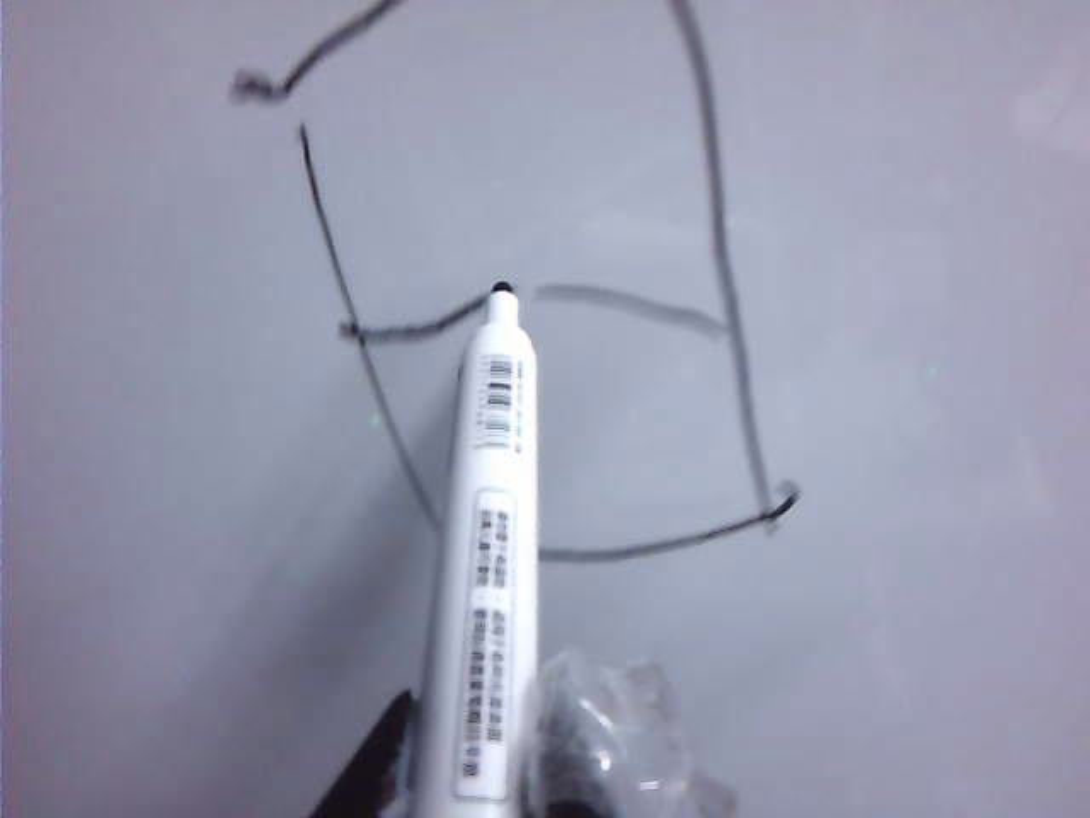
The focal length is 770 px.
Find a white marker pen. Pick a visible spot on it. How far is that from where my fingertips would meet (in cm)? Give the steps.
Where the fingertips would meet: at (482, 708), depth ≈ 9.6 cm
White marker pen: at (482, 639), depth ≈ 9.8 cm
Ahead = object depth - fingertip depth = 9.8 - 9.6 = 0.2 cm
Right of the fingertips ≈ 0.0 cm
Down from the fingertips ≈ -0.8 cm
Distance = √(ahead² + right² + down²) = √(0.2² + 0.0² + (-0.8)²) = 0.8 cm
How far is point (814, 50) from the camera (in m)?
0.16
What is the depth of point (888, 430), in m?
0.19
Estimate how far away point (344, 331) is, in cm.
19.9
